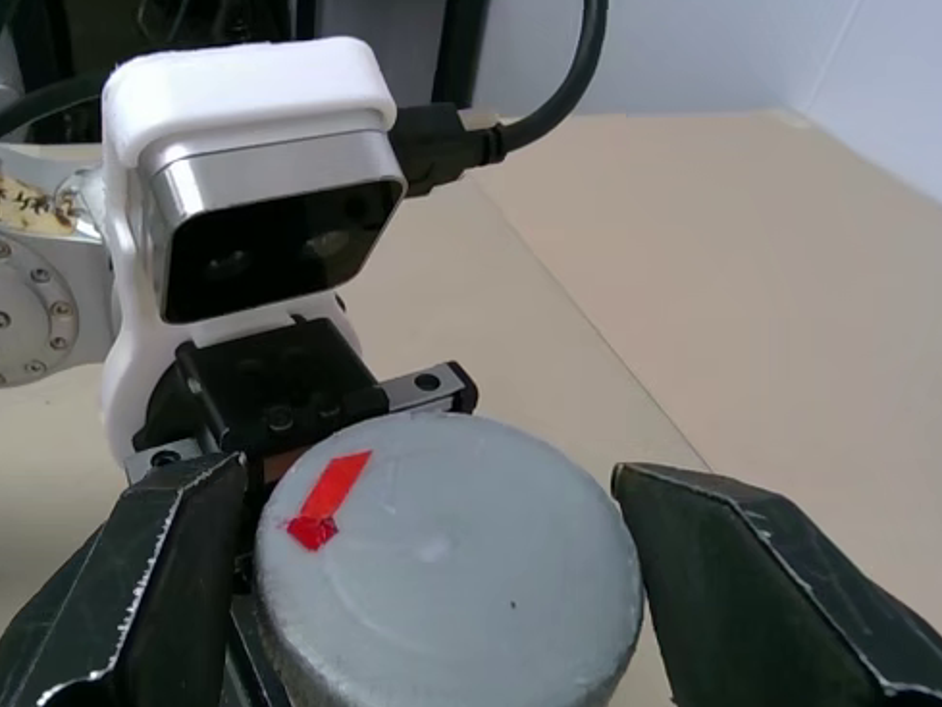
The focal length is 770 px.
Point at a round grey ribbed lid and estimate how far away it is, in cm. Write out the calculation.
Position in the image: (453, 632)
Edges: (261, 591), (640, 591)
Size in the image = 640 − 261 = 379 px
Physical size ≈ 4.4 cm
Depth = focal length × physical size / size in the image = 770 × 4.4 / 379 = 8.9 cm
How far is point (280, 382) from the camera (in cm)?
15.6
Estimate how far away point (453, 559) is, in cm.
9.1
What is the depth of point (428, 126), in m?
0.142
